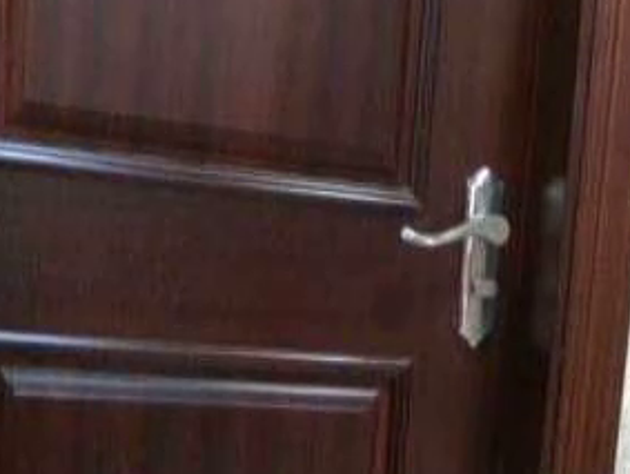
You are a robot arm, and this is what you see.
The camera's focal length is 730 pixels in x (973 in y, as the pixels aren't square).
the spot at pixel 453,323 distance from viewpoint - 32.1 inches
the door near 201,156 / the spot at pixel 453,323 distance - 12.1 inches
the spot at pixel 81,239 → the spot at pixel 203,299 length - 5.0 inches
distance from the spot at pixel 468,470 to the spot at pixel 214,241 - 13.8 inches
depth of the door near 201,156 - 30.3 inches
the spot at pixel 203,299 range from camera - 30.7 inches
